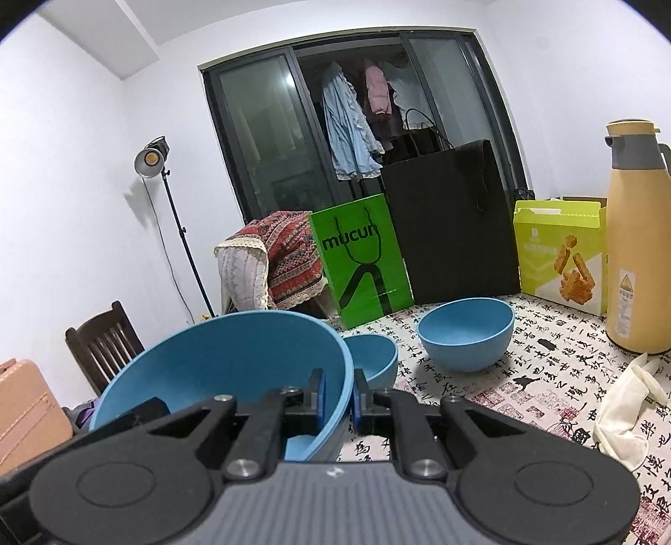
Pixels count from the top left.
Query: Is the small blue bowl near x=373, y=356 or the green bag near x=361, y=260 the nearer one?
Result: The small blue bowl.
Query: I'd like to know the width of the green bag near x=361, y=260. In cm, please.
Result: 18.0 centimeters.
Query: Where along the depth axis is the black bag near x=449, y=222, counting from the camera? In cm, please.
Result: 62.7 centimeters.
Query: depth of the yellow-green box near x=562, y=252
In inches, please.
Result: 18.0 inches.
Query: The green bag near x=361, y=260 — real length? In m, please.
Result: 0.276 meters.
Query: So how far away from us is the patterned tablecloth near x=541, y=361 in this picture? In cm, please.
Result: 38.3 centimeters.
